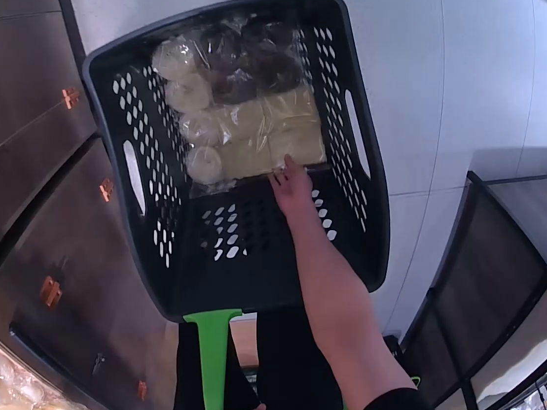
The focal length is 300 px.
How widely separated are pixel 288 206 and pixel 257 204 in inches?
4.34

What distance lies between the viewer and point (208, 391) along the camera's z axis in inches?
15.06

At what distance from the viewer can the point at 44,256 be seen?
0.460 metres

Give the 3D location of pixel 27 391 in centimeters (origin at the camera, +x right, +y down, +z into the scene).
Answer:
(-40.7, 32.3, 31.5)

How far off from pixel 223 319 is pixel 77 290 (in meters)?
0.369

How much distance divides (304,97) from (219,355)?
514mm

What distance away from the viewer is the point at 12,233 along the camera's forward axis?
1.210 ft

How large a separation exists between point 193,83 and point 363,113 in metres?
0.379

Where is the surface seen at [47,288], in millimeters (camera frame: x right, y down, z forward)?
(-424, 156, 441)

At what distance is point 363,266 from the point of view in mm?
493

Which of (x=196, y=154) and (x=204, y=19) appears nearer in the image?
(x=204, y=19)

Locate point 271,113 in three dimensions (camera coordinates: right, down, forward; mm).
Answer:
(1, -197, 633)

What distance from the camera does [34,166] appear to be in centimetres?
45.5

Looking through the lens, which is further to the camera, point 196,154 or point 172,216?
point 196,154

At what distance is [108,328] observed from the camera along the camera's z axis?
0.669 m

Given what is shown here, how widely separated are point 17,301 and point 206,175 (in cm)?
49.1

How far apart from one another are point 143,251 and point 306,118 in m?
0.412

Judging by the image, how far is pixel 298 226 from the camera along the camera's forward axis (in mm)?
514

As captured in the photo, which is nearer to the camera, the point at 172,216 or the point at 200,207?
the point at 172,216

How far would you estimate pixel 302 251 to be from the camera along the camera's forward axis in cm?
46.9

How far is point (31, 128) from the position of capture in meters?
0.453
